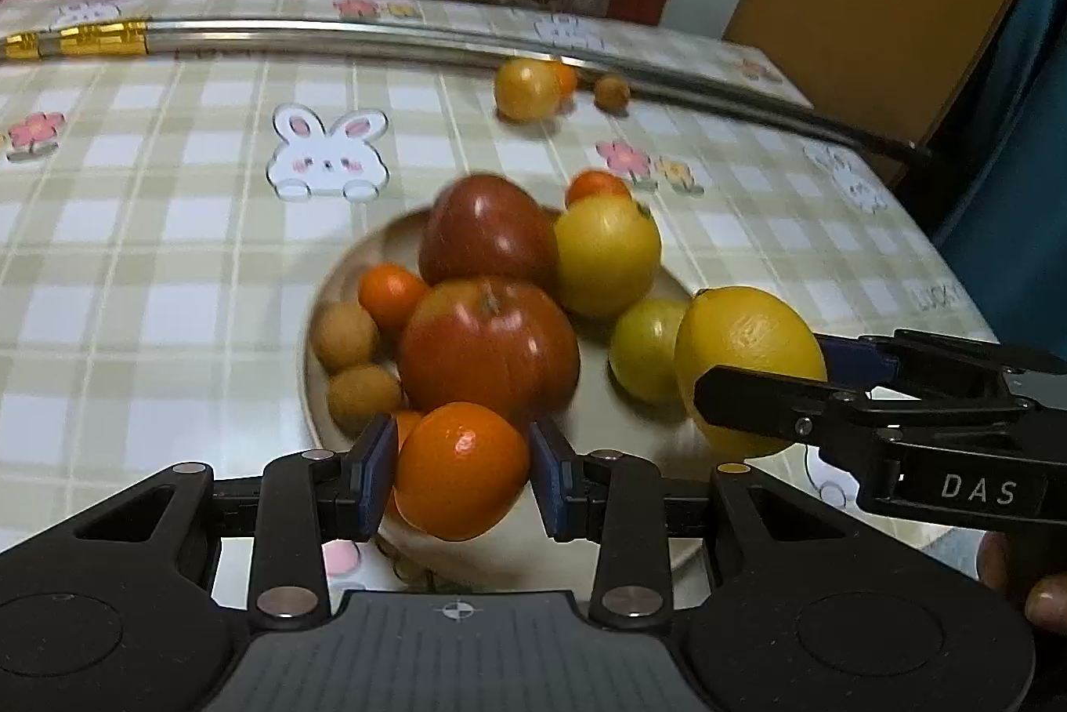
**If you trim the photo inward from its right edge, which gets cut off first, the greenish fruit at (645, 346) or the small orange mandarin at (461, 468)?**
the greenish fruit

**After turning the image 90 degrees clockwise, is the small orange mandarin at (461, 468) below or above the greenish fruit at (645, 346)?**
above

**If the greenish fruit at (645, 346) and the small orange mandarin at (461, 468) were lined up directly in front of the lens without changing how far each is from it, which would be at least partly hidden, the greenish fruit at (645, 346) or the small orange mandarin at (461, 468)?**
the greenish fruit

